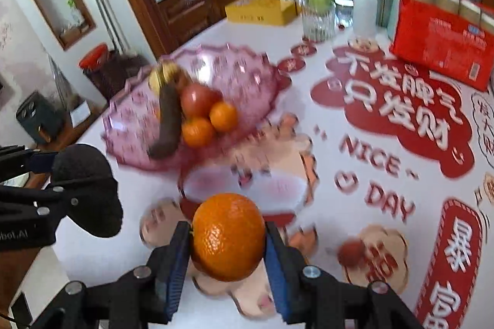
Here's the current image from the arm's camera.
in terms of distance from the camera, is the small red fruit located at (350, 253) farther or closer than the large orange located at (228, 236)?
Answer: farther
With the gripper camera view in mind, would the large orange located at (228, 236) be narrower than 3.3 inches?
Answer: yes
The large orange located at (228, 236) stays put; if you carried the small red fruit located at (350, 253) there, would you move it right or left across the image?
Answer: left
